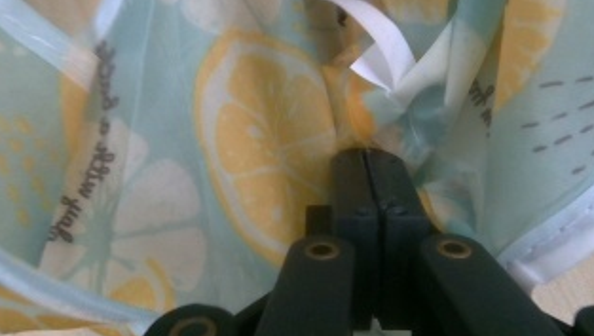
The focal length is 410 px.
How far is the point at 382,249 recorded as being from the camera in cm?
7.8

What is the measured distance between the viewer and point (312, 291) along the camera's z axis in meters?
0.060

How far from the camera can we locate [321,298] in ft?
0.191

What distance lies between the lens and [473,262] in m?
0.064

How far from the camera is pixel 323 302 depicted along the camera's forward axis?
57 millimetres

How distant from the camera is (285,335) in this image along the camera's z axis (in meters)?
0.052

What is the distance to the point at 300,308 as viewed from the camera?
0.185ft

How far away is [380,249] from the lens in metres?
0.078
